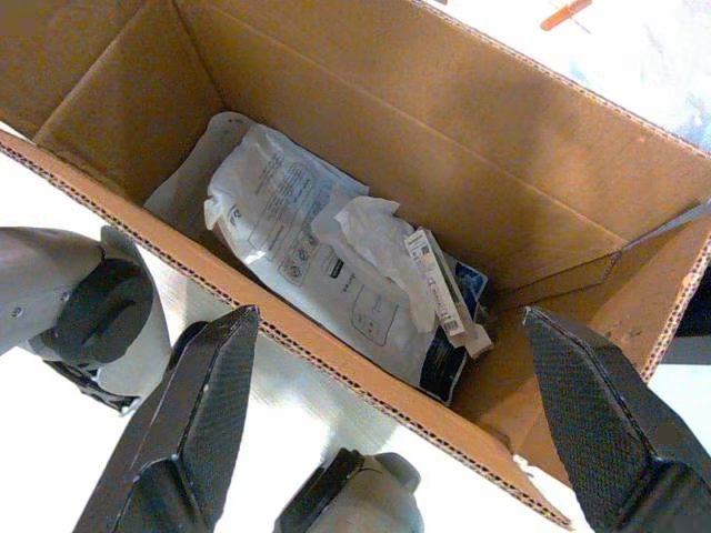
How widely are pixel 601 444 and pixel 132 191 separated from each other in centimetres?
50.5

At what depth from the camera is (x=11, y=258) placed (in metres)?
0.256

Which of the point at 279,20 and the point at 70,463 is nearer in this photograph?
the point at 279,20

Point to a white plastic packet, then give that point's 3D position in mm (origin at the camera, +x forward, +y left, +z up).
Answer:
(301, 250), at (481, 59, 14)

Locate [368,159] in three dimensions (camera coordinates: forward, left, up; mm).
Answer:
(460, -13, 107)

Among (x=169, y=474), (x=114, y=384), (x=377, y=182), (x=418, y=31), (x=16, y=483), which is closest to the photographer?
(x=169, y=474)

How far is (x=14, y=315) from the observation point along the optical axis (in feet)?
0.842

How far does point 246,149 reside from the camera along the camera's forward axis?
0.478m

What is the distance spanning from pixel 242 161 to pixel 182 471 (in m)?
0.431

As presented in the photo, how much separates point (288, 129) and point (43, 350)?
32.1 cm

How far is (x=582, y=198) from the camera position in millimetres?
309

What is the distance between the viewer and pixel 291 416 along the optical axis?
618mm

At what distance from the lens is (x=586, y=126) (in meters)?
0.258

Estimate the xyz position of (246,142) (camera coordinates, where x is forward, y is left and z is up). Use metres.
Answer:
(0.484, 0.120, 0.131)

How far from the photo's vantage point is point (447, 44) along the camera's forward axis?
0.265 m

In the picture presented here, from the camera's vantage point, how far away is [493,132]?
12.04 inches

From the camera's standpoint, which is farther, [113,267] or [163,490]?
[113,267]

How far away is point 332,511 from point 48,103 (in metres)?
0.350
